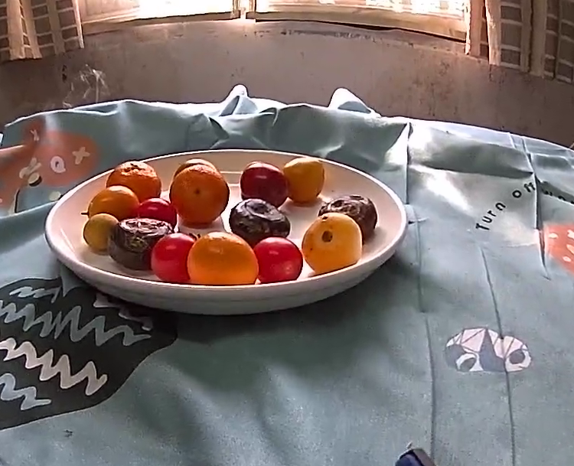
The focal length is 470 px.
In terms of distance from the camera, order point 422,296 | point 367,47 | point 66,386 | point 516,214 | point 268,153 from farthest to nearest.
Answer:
point 367,47, point 268,153, point 516,214, point 422,296, point 66,386

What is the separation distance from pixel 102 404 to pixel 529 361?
0.22 m

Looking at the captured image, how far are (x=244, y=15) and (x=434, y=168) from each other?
0.80 m

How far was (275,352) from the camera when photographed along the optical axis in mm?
229

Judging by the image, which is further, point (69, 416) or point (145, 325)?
point (145, 325)

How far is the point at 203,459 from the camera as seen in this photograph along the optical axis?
170 millimetres

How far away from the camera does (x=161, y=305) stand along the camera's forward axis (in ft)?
0.76

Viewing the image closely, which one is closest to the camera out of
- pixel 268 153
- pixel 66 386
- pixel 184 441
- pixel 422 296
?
pixel 184 441

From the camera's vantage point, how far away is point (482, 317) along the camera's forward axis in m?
0.25

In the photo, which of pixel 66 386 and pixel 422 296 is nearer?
pixel 66 386

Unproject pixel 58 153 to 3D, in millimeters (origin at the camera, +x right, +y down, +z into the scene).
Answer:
(-227, -89, 437)

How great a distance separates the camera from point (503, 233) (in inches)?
14.26

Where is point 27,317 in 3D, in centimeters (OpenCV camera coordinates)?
(-15.5, 4.7, 24.8)

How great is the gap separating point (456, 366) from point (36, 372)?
0.22m

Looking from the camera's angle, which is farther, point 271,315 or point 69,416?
point 271,315

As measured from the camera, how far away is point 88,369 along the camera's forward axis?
0.21 metres

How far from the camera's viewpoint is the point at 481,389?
206mm

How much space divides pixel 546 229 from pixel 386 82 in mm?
803

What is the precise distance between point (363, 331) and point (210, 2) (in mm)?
1067

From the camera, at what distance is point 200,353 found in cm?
22.3

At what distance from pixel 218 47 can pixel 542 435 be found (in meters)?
1.15

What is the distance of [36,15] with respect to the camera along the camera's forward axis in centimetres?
106.7

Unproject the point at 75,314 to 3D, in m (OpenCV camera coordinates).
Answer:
(-0.115, 0.042, 0.235)
